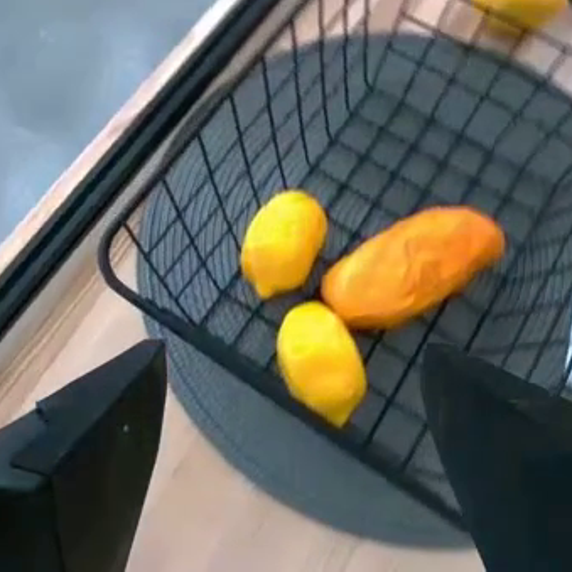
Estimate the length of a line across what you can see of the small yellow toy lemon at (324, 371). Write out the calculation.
Actual size ≈ 6.8 cm
Edge pixels: (293, 309), (347, 418)
Size in pixels = √((347 − 293)² + (418 − 309)²) = 122 px
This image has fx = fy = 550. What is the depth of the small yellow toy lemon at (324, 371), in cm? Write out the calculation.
Distance = focal length × actual size ÷ size in pixels = 550 × 6.8 ÷ 122 = 30.7 cm
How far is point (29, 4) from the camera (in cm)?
151.9
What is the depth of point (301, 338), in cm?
30.9
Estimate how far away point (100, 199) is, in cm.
37.2
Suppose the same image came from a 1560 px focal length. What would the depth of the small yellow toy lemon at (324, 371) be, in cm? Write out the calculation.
Distance = focal length × actual size ÷ size in pixels = 1560 × 6.8 ÷ 122 = 87.0 cm
